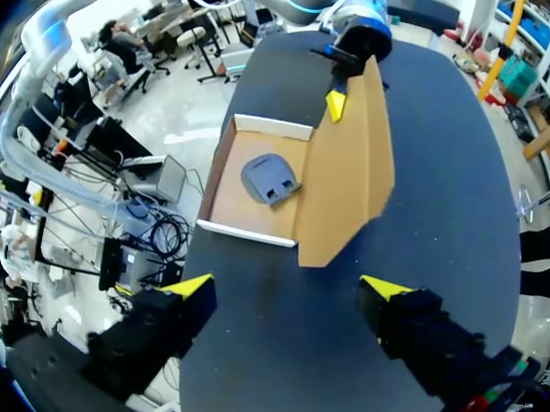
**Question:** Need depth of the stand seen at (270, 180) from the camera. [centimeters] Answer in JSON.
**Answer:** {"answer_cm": 33.6}

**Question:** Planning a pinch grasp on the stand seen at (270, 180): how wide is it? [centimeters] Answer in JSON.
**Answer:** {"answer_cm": 8.3}

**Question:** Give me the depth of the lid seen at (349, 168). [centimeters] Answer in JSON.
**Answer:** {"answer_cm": 18.7}

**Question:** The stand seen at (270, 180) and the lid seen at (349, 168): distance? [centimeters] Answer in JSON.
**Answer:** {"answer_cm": 17.1}

